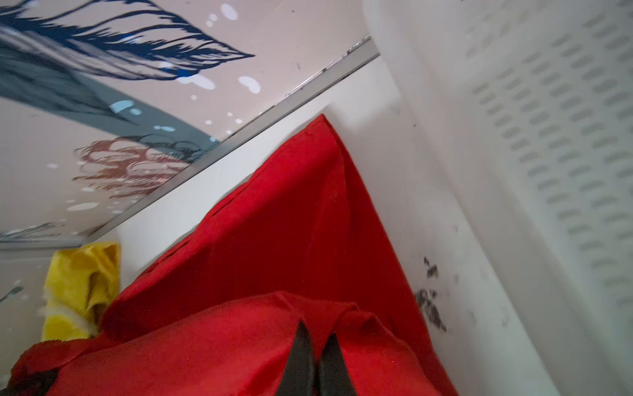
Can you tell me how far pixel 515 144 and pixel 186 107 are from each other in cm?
34.7

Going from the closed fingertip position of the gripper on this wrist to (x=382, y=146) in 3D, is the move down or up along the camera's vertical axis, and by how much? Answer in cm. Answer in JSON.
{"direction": "up", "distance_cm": 9.2}

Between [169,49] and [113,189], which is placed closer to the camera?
[169,49]

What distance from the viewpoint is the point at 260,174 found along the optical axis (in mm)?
252

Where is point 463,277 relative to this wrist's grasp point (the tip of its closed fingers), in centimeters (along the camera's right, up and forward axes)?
(10.8, -0.5, 6.5)

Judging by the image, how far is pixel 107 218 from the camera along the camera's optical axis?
1.755 ft

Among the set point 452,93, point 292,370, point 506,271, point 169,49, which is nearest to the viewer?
point 292,370

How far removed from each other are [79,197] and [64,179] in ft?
0.256

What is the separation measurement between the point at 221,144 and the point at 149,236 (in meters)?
0.211

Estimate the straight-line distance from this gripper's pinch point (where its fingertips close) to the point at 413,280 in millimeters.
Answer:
114

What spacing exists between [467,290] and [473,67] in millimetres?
157

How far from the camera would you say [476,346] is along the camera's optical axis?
15.1 cm

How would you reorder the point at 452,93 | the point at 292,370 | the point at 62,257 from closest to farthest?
1. the point at 292,370
2. the point at 452,93
3. the point at 62,257

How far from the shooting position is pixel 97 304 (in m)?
0.411

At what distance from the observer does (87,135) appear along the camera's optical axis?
0.304 metres

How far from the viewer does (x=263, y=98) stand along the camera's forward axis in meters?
0.295

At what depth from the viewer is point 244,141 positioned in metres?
0.328

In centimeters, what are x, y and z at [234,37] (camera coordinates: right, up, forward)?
(-8.3, 15.0, 22.7)

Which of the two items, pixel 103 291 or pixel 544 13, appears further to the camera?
pixel 103 291

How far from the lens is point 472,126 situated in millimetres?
168

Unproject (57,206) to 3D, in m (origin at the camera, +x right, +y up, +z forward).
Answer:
(-0.519, -0.021, 0.447)

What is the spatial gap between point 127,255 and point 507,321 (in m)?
0.575

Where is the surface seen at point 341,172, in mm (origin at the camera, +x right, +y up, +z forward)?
(24, 19, 208)

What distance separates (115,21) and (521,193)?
348 mm

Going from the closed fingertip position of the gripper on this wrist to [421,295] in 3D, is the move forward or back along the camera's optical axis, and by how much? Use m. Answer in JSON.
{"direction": "forward", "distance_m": 0.077}

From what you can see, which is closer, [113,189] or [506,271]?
[506,271]

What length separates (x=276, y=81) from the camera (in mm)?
276
